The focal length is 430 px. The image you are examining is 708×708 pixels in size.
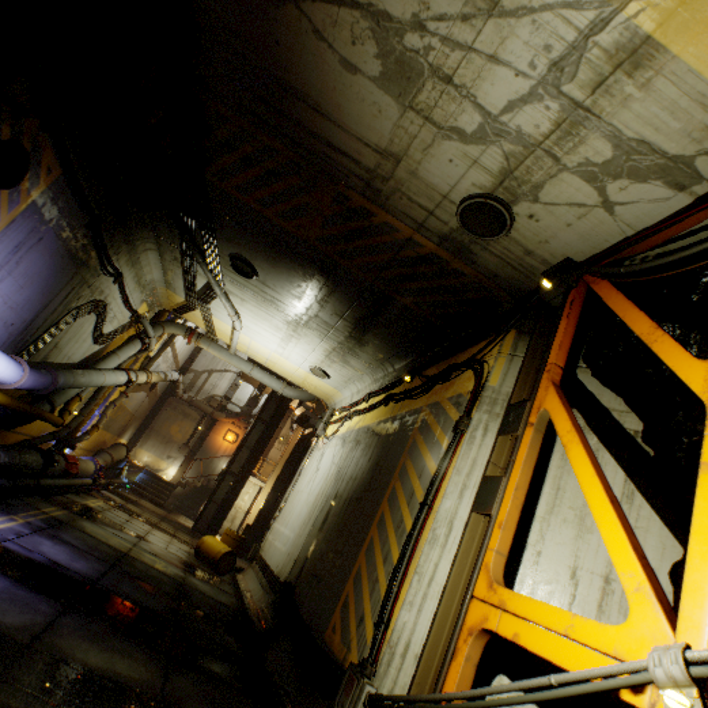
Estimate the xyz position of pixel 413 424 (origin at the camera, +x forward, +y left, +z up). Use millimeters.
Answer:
(8805, -1182, -1422)

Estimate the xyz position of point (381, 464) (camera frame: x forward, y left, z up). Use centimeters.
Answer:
(924, -55, -233)

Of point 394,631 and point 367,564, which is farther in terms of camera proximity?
point 367,564

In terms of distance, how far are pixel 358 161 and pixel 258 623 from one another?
1002 cm

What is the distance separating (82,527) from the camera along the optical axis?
996 cm

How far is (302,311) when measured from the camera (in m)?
12.0

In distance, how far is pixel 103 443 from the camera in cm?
2117

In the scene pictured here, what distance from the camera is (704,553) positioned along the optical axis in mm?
2942

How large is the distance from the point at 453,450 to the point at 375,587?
7.70 feet

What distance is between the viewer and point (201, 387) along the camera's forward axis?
2856 centimetres

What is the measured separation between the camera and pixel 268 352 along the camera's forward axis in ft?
53.8

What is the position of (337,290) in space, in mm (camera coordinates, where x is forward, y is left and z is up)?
(10149, 403, 1492)

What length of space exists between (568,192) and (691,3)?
6.83 feet

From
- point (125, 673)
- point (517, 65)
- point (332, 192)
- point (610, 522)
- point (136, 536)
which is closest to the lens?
point (610, 522)

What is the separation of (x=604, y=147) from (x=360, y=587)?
6902 mm

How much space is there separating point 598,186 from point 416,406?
5259 mm

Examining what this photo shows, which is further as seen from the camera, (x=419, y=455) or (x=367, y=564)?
(x=419, y=455)

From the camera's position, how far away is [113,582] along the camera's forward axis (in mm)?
7567

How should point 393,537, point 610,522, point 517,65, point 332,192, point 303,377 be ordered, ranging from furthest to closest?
point 303,377 > point 332,192 > point 393,537 > point 517,65 > point 610,522

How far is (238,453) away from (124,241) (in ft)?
43.3

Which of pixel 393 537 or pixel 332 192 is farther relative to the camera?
pixel 332 192

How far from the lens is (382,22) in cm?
478

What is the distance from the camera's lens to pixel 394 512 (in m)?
7.35
